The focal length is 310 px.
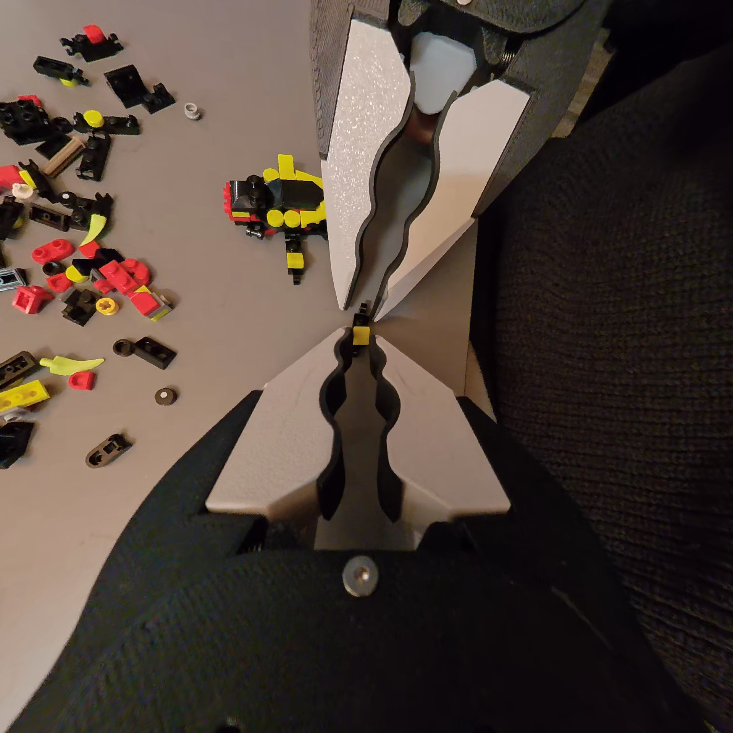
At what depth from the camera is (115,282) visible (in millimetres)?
142

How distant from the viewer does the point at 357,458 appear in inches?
5.95

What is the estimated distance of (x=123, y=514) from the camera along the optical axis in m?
0.128

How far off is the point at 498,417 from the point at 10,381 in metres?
0.227

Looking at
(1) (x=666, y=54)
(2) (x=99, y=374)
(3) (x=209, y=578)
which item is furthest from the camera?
(1) (x=666, y=54)

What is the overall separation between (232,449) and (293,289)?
0.352 feet

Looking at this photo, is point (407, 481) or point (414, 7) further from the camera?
point (414, 7)

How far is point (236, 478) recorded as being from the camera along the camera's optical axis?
0.070 m

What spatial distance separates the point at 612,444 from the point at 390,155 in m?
0.204

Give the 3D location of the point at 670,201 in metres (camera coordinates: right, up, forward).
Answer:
(0.146, 0.079, 0.148)

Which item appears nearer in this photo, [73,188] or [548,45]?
[548,45]

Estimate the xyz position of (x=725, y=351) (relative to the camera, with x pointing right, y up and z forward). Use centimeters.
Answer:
(14.1, 0.6, 12.1)

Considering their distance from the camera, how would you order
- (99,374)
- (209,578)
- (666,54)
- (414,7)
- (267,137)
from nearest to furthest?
(209,578), (414,7), (99,374), (267,137), (666,54)

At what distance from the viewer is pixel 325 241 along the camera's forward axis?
0.174m

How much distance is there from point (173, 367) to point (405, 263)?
11.8 centimetres

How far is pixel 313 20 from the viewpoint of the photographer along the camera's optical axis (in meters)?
0.101

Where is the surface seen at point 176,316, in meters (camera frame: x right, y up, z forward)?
(-0.093, 0.024, 0.150)

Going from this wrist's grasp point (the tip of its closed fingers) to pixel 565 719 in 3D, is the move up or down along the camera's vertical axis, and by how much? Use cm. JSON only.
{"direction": "down", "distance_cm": 5.7}

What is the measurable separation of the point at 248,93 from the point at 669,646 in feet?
1.087

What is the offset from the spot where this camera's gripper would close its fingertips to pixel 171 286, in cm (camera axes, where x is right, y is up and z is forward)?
(-9.7, 2.5, 0.0)

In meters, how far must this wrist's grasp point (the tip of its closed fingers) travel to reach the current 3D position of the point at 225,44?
0.209

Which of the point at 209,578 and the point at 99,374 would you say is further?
the point at 99,374

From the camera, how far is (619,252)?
0.155 meters

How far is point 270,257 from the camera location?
16.6 cm

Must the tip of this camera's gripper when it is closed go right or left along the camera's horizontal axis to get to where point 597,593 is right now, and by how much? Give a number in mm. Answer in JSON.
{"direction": "right", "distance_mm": 39}

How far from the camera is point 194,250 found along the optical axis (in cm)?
15.9
